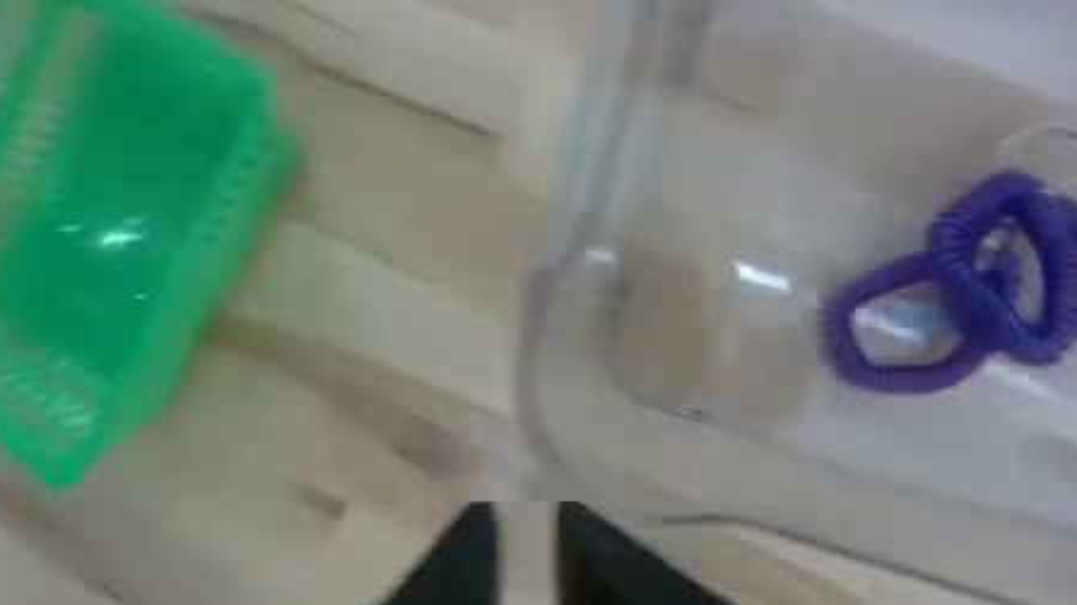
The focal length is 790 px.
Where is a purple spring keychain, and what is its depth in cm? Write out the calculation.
Location: (1013, 206)
Edges: (928, 234), (1025, 363)
Apparent size = sqrt((1025 - 928)**2 + (363 - 234)**2) = 161 px
True size ~ 4.6 cm
Distance from the camera = focal length * true size / apparent size = 790 * 4.6 / 161 = 22.6 cm
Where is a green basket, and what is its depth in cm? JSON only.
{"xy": [87, 174], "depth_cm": 30.3}
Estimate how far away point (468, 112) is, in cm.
27.1
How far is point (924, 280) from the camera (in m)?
0.24
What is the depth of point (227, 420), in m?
0.31
